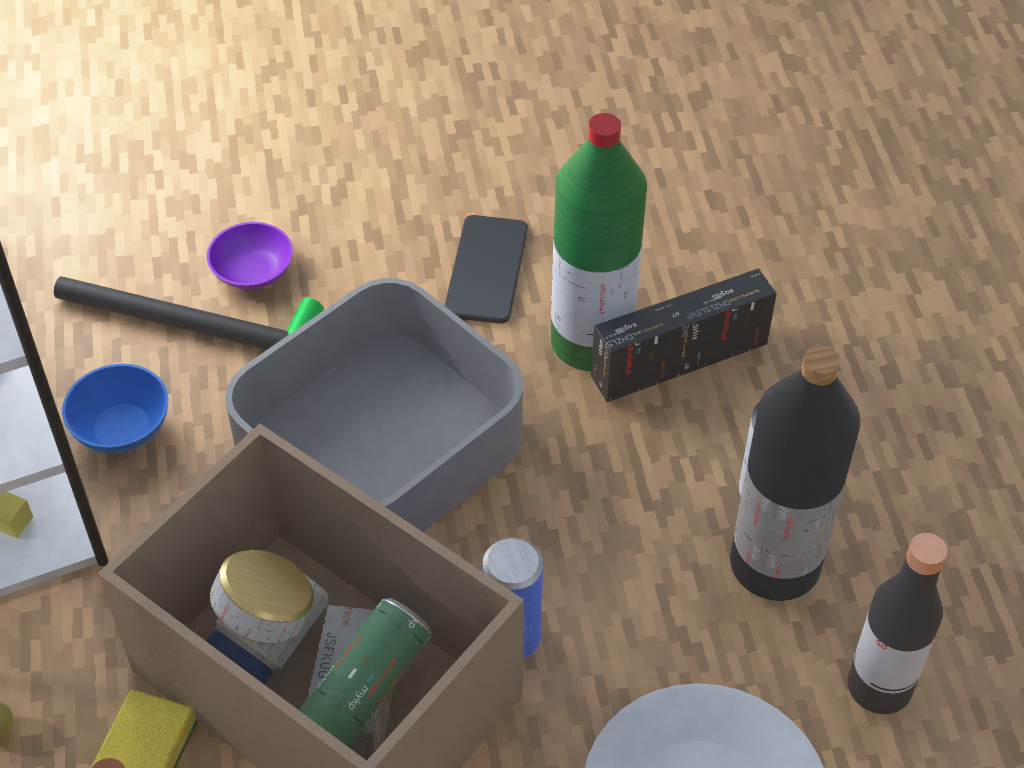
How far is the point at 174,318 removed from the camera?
1.83 metres

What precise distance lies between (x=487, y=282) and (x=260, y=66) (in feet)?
1.49

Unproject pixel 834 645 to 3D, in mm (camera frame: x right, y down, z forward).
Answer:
(301, 244, 1609)

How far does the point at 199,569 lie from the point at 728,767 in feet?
1.67

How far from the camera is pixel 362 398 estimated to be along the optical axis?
5.850 ft

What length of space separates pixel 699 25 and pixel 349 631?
3.234ft

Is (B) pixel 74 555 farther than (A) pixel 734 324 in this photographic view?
No

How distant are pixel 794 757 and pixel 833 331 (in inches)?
20.14

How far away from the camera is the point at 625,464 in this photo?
68.36 inches

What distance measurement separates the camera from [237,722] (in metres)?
1.48

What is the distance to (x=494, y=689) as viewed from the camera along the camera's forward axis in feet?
4.92

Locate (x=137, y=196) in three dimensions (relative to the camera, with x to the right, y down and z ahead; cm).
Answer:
(-42.6, -21.3, 196.5)

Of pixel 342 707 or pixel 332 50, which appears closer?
pixel 342 707

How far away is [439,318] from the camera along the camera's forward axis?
69.31 inches

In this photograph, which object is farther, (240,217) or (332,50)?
(332,50)

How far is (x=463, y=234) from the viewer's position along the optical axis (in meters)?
1.92

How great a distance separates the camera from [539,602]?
1.54 m

